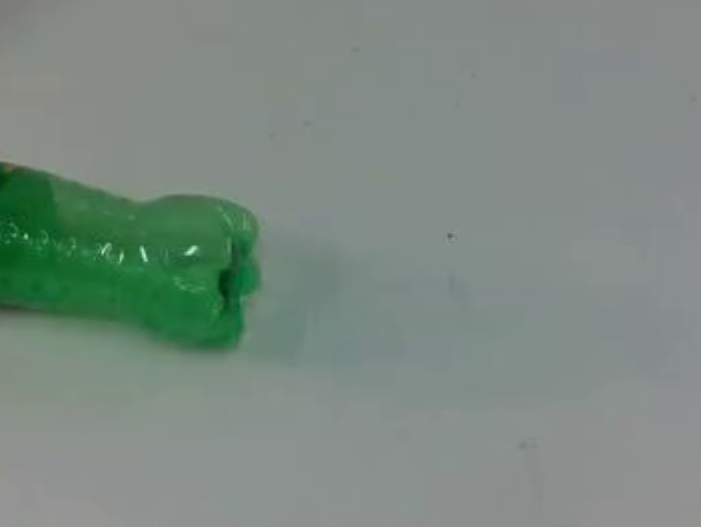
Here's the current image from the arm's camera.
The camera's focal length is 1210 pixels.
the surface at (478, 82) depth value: 60.2 centimeters.
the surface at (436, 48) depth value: 62.0 centimeters.
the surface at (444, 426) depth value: 46.3 centimeters.
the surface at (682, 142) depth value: 57.0 centimeters.
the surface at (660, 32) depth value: 62.6 centimeters.
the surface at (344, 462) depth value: 45.2 centimeters.
